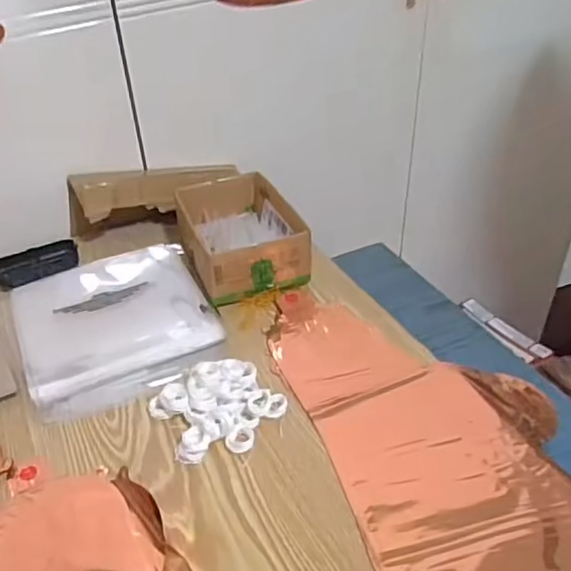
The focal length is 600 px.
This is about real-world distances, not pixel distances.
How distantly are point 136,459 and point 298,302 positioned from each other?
0.271m

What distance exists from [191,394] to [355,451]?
16.1 centimetres

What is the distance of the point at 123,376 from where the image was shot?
23.67 inches

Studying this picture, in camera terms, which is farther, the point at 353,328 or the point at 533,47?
the point at 533,47

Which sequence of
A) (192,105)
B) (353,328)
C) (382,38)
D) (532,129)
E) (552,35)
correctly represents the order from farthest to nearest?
1. (532,129)
2. (552,35)
3. (382,38)
4. (192,105)
5. (353,328)

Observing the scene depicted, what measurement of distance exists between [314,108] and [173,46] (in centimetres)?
24.5

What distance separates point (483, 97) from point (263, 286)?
64.6 centimetres

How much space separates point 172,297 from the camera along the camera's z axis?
0.693m

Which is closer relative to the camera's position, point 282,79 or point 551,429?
point 551,429

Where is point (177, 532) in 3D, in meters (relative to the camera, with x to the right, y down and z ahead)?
(-0.087, 0.201, 0.467)

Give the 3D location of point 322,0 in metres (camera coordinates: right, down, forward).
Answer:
(0.049, -0.398, 0.872)

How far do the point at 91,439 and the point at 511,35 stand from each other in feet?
3.104

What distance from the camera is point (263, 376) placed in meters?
0.605

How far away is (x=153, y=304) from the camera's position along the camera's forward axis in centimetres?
68.6

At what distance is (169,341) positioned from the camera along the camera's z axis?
63.6 centimetres

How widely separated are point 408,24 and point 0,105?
64.4cm

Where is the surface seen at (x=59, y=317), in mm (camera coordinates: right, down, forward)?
(-264, 38, 675)

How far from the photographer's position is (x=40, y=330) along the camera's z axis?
0.653 metres

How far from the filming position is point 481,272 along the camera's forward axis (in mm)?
1285

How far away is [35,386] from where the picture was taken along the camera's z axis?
0.584m

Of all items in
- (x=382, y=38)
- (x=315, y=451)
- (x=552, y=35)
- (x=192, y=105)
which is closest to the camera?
(x=315, y=451)

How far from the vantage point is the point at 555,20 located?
1058 millimetres

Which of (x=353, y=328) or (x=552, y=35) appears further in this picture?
(x=552, y=35)
